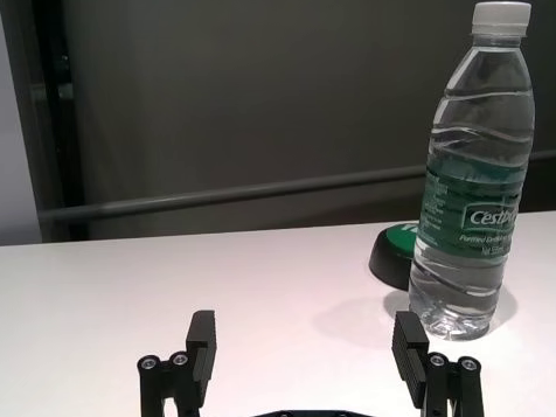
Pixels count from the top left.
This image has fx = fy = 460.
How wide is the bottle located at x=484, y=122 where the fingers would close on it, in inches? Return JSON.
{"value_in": 2.3}
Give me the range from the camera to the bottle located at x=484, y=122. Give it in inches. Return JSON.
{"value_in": 10.5}
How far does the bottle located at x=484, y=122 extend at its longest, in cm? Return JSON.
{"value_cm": 21.5}
